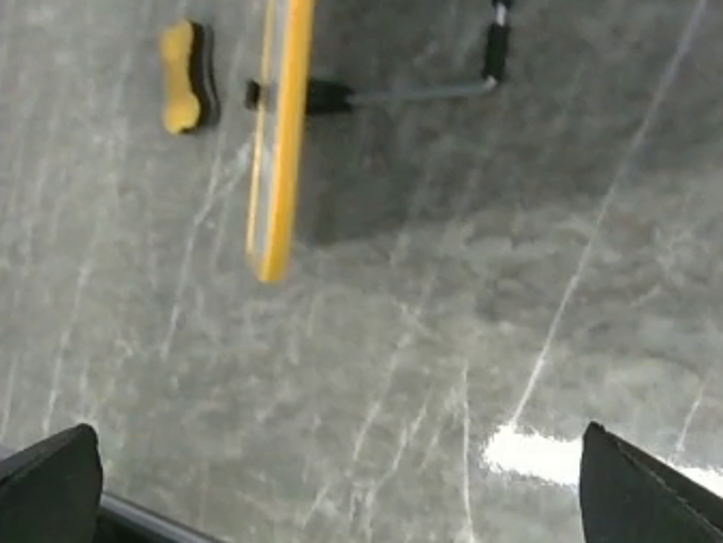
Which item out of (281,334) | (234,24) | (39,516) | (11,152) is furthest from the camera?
(11,152)

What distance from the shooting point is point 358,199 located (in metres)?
0.488

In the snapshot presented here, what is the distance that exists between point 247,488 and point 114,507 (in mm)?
167

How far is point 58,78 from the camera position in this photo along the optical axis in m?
0.736

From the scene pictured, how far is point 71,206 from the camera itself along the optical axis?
0.716m

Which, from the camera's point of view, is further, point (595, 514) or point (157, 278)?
point (157, 278)

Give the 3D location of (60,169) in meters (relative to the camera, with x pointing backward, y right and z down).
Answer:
(-0.731, -0.258, -0.086)

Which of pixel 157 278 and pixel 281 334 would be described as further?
pixel 157 278

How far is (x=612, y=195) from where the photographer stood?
0.380 meters

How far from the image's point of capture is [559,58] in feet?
1.318

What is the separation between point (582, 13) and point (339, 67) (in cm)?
15.6

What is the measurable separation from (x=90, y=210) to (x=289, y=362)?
0.268 m

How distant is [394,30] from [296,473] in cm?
26.8

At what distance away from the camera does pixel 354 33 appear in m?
0.494

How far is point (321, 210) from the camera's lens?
1.666ft

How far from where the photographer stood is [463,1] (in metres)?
0.441

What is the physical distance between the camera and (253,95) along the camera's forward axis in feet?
1.723

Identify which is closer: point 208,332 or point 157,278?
point 208,332

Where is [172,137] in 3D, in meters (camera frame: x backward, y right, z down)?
(-0.616, -0.136, -0.095)

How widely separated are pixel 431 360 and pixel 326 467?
10.5 centimetres

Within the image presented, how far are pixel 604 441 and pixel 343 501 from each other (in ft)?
1.234

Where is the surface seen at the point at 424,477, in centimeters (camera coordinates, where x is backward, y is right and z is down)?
(-44.8, 3.4, 11.2)

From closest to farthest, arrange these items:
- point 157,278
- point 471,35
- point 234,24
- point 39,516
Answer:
point 39,516
point 471,35
point 234,24
point 157,278
